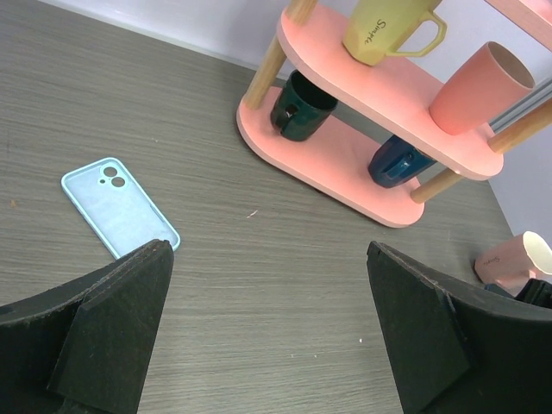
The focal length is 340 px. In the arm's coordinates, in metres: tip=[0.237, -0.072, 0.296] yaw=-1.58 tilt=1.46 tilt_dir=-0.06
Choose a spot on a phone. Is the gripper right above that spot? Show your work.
Phone: pixel (102, 189)
Where the gripper would land: (163, 353)
Offset right in the image: about -0.106 m
Offset up in the image: about 0.183 m
Image right, in the arm's axes = (cos(yaw), sin(yaw)) = (cos(-1.58), sin(-1.58)) = (-0.009, -1.000)
Image up, in the arm's axes = (-sin(yaw), cos(yaw)) = (1.000, -0.009)
Move = offset right * image right + offset up * image up = -0.106 * (-0.009, -1.000) + 0.183 * (1.000, -0.009) = (0.184, 0.104) m
Target = tip + move = (0.237, -0.072) + (0.184, 0.104) = (0.421, 0.032) m
Length of the move = sqrt(0.184^2 + 0.104^2) = 0.211 m
Lined up (within 0.02 m)? 0.211 >= 0.02, so no
